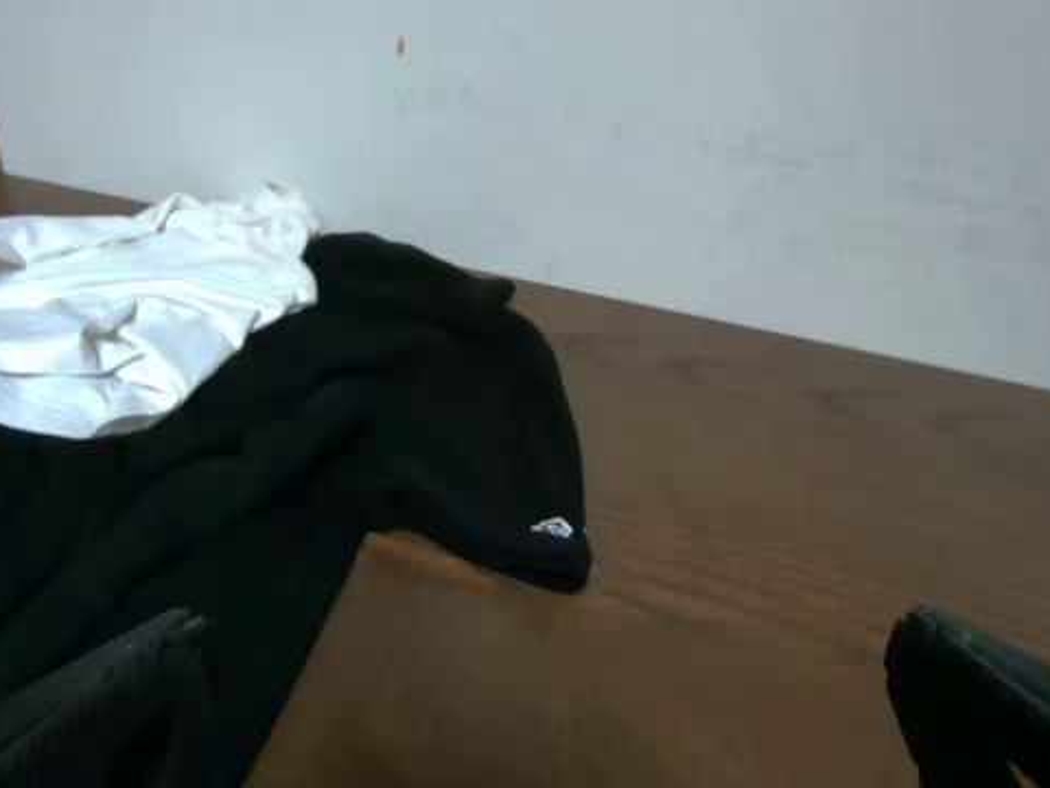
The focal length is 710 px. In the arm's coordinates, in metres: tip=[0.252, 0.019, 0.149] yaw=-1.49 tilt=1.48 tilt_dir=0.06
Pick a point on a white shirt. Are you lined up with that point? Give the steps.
White shirt: at (71, 305)
Where the gripper would land if it went straight down: below the picture
Gap right in the picture: about -0.241 m
Gap up in the picture: about 0.284 m
Picture right, in the arm's axes = (cos(yaw), sin(yaw)) = (cos(-1.49), sin(-1.49)) = (0.081, -0.997)
Picture up, in the arm's axes = (-sin(yaw), cos(yaw)) = (0.997, 0.081)
Move = gap right * picture right + gap up * picture up = -0.241 * (0.081, -0.997) + 0.284 * (0.997, 0.081) = (0.264, 0.263) m
Target = tip + move = (0.252, 0.019) + (0.264, 0.263) = (0.516, 0.282) m
Length of the move = sqrt(0.264^2 + 0.263^2) = 0.373 m
Lined up (within 0.02 m)? 0.373 >= 0.02, so no
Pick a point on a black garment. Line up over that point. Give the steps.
Black garment: at (180, 506)
Where the gripper would land if it went straight down: below the picture
Gap right in the picture: about -0.135 m
Gap up in the picture: about 0.169 m
Picture right, in the arm's axes = (cos(yaw), sin(yaw)) = (cos(-1.49), sin(-1.49)) = (0.081, -0.997)
Picture up, in the arm's axes = (-sin(yaw), cos(yaw)) = (0.997, 0.081)
Move = gap right * picture right + gap up * picture up = -0.135 * (0.081, -0.997) + 0.169 * (0.997, 0.081) = (0.158, 0.148) m
Target = tip + move = (0.252, 0.019) + (0.158, 0.148) = (0.410, 0.167) m
Length of the move = sqrt(0.158^2 + 0.148^2) = 0.216 m
Already lined up (within 0.02 m)? 0.216 >= 0.02, so no
